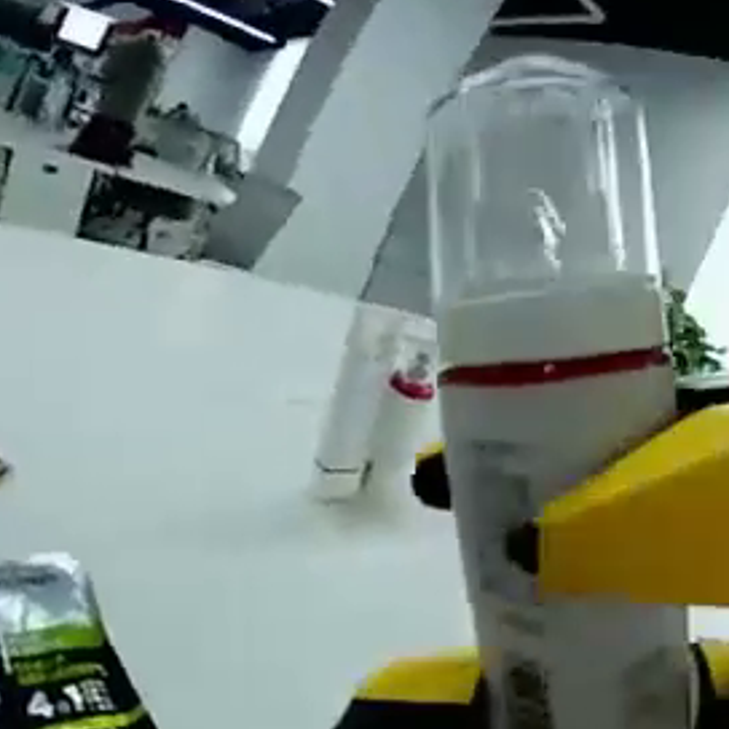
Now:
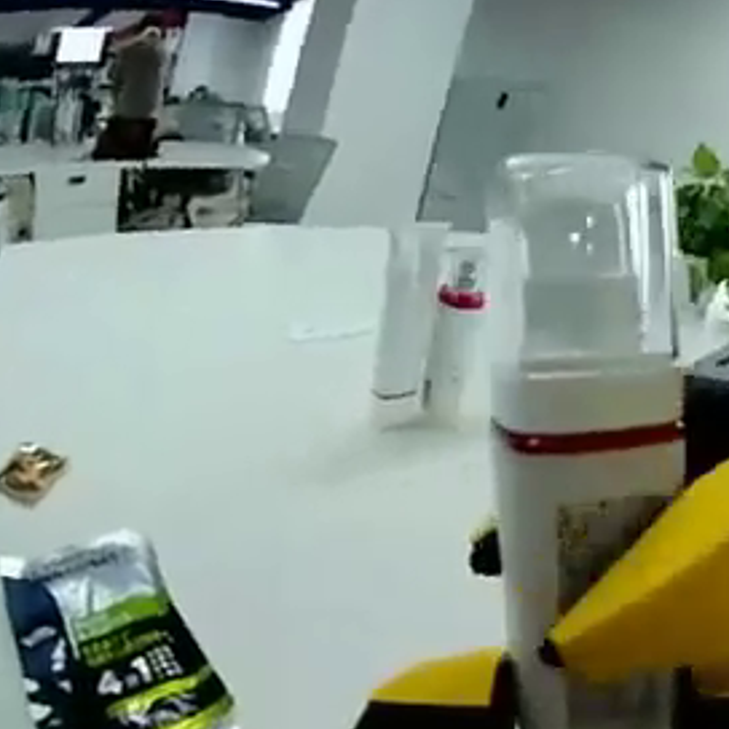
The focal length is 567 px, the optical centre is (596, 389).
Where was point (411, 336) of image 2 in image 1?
[360, 414]
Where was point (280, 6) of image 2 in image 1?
[274, 42]
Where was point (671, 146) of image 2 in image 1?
hidden
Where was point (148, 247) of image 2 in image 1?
[108, 258]
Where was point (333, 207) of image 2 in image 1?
[286, 265]
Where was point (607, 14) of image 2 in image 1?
hidden
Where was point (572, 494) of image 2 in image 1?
moved
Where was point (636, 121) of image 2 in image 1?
hidden
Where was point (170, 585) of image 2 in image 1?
[105, 620]
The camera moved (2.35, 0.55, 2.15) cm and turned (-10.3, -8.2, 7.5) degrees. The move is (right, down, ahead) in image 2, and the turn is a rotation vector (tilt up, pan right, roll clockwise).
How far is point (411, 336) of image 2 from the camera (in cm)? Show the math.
Match in image 1: (360, 414)
Lens distortion: too large to triangulate
Depth ≈ 46.7 cm
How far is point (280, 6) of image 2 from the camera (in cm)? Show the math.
Match in image 1: (274, 42)
Lens distortion: too large to triangulate
Depth ≈ 427.1 cm
